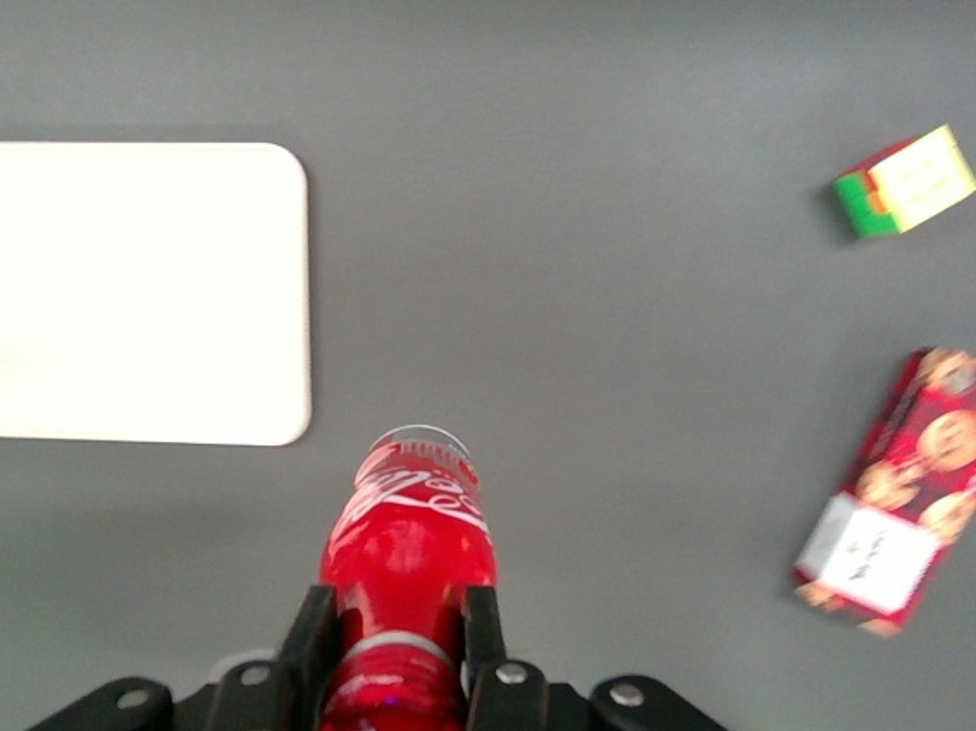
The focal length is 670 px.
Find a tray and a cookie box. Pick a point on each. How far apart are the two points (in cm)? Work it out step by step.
Tray: pixel (100, 291), depth ≈ 60.1 cm
Cookie box: pixel (894, 497), depth ≈ 55.6 cm
Difference across the image ≈ 71.7 cm
Depth difference = 60.1 − 55.6 = 4.5 cm
Total distance = √(difference across the image² + depth difference²) = √(71.7² + 4.5²) = 71.8 cm
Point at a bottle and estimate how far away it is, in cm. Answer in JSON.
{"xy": [403, 573], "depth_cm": 16.3}
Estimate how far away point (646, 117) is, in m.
0.554
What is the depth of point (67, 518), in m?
0.643
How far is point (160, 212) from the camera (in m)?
0.587
